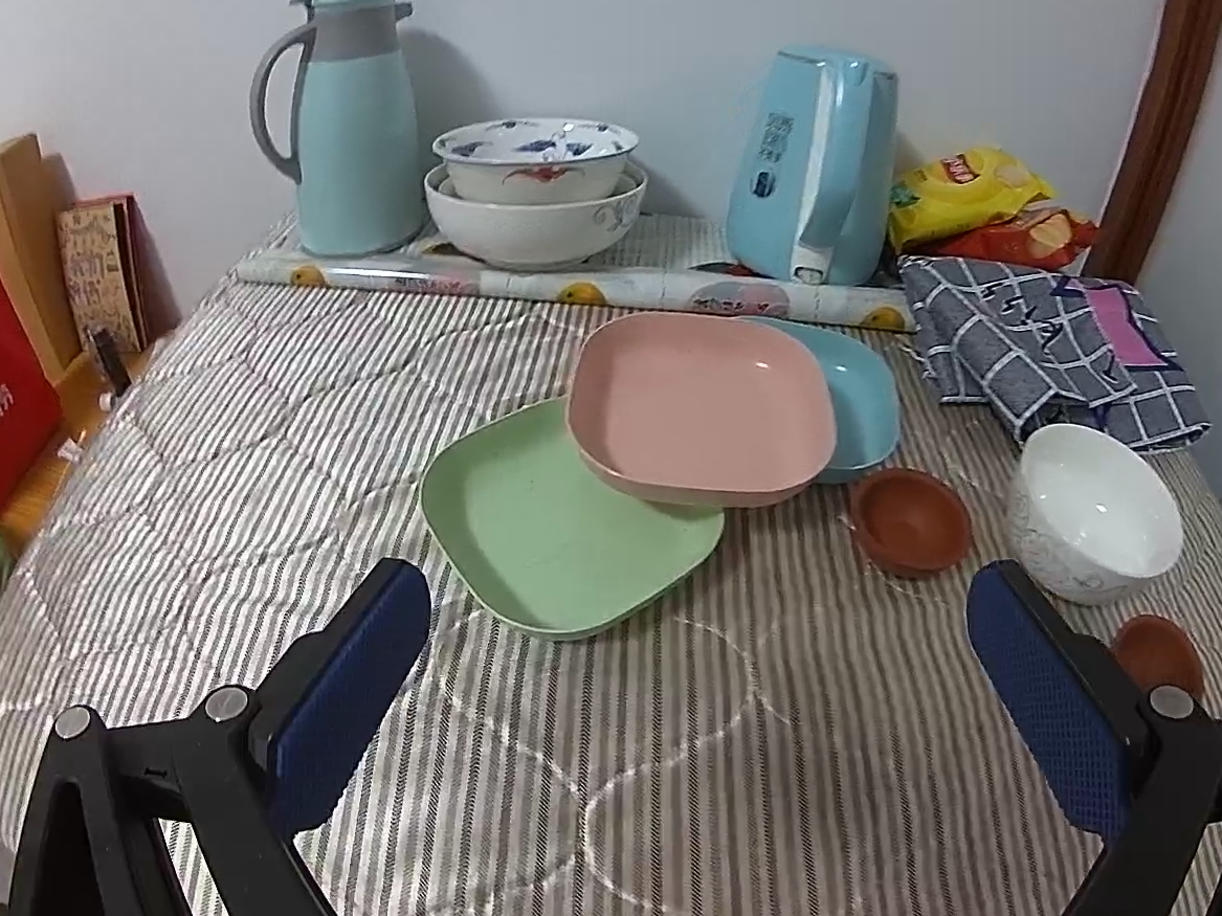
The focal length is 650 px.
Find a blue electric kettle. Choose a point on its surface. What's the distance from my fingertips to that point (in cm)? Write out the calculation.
Where the fingertips would meet: at (699, 549), depth ≈ 13.1 cm
Blue electric kettle: at (824, 165), depth ≈ 44.0 cm
Forward = object depth − fingertip depth = 44.0 − 13.1 = 30.9 cm
Right of the fingertips ≈ 9.0 cm
Down from the fingertips ≈ -19.0 cm
Total distance = √(forward² + right² + down²) = √(30.9² + 9.0² + (-19.0)²) = 37.4 cm
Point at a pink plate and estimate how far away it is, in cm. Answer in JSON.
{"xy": [685, 406], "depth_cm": 37.7}
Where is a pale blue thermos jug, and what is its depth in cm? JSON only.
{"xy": [353, 161], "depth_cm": 47.7}
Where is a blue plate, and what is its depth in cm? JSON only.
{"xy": [859, 378], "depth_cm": 45.4}
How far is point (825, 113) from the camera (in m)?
0.459
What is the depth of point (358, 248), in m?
0.521
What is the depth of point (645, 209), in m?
0.670
